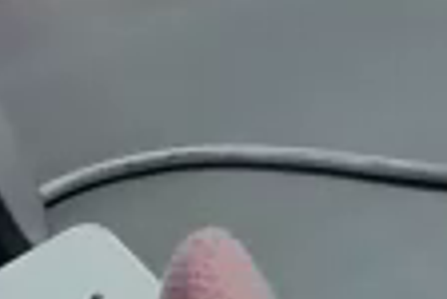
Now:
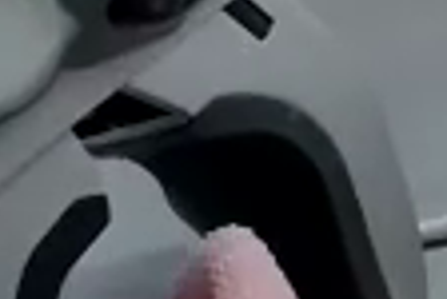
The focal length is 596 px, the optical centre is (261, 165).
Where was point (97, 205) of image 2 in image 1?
out of view
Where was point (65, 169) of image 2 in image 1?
out of view
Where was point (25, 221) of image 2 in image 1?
out of view
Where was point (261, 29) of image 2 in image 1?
out of view
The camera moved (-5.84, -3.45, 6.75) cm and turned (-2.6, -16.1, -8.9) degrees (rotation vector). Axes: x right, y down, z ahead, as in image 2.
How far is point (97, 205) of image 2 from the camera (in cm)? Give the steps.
Same point in image 1: out of view, so can't triangulate
Depth ~ 11.7 cm
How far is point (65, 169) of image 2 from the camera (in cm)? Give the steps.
Same point in image 1: out of view, so can't triangulate
Depth ~ 11.4 cm
